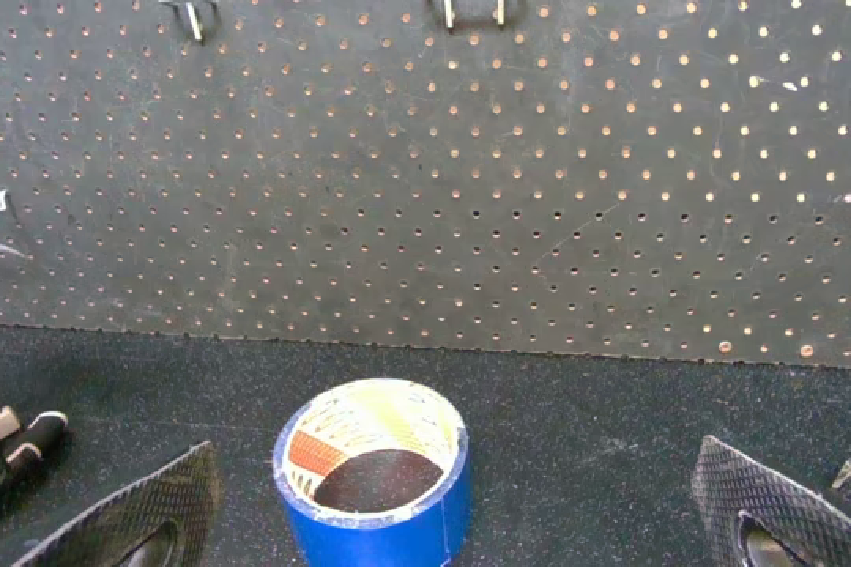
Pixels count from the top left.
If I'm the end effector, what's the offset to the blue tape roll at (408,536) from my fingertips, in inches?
0.8 to the left, 4.6 down, 2.5 forward
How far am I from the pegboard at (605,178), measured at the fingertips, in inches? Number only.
9.7
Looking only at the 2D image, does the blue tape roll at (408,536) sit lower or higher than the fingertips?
lower
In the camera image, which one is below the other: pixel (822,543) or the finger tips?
pixel (822,543)
